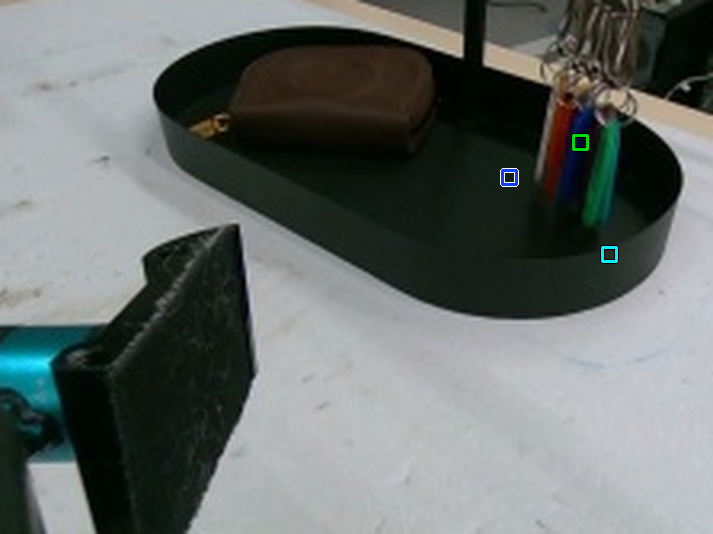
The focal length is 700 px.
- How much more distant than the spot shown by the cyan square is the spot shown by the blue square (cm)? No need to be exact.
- 10 cm
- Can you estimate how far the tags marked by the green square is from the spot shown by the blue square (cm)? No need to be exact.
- 7 cm
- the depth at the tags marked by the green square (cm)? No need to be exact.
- 29 cm
